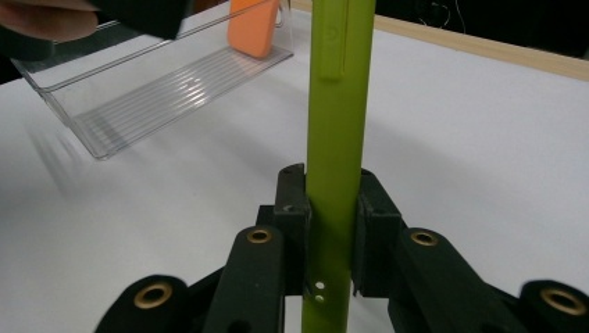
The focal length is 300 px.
What's the range from the camera to pixel column 471, row 196, in m?
0.209 meters.
What is the distance between pixel column 156, row 74 and pixel column 206, row 226, measured point to point, in m?
0.215 meters.
what is distance of pixel column 538, row 135 to the camera
I need it in m.
0.245 meters.
Is pixel column 206, row 226 at less than 0.1 meters from the camera?
Nope.
